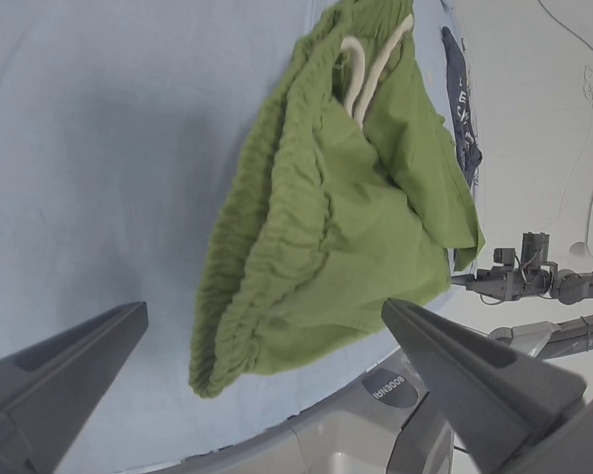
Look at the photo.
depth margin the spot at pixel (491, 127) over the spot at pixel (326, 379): 62.0 centimetres.
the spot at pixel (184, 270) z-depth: 10.9 centimetres.
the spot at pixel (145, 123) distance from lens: 8.5 centimetres.
